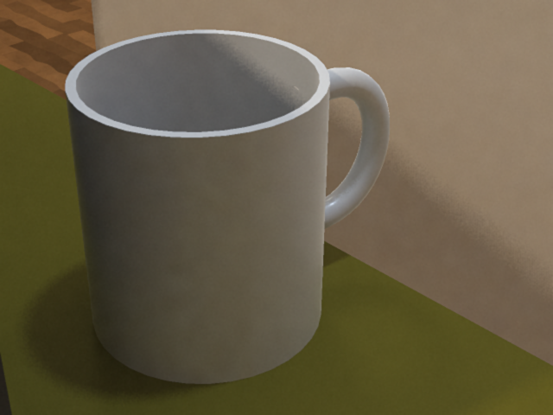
The distance separating the mug @ [211, 203] and the point at [33, 373] is roughly 0.086 m.
The point at [3, 405] sits 0.187 m from the camera.
In camera coordinates, the mug @ [211, 203] has a depth of 0.256 m.
The distance between the lens and the point at [219, 220] is 0.259 m.
The point at [11, 352] sits 0.301 m from the camera.
Of the point at [92, 111] and the point at [383, 72], the camera is closer to the point at [92, 111].
